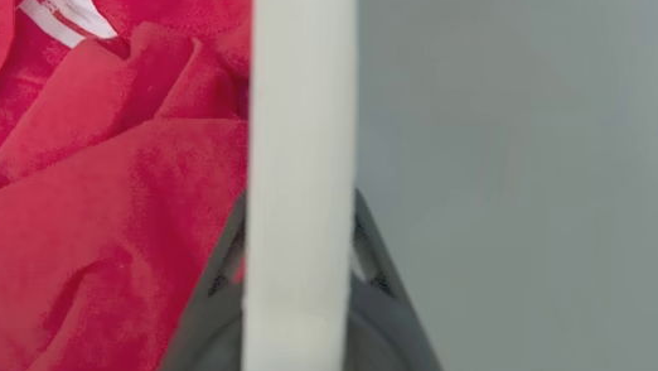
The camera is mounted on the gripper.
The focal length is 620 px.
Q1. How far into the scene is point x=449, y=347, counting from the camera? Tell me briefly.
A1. About 7 in.

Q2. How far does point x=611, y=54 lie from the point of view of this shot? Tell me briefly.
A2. That's 7 in.

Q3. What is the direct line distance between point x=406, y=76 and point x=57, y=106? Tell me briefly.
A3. Straight line: 4 in.

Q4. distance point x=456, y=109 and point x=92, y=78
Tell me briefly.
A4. 4 in or so.

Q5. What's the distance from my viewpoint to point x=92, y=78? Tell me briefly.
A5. Maybe 7 in.

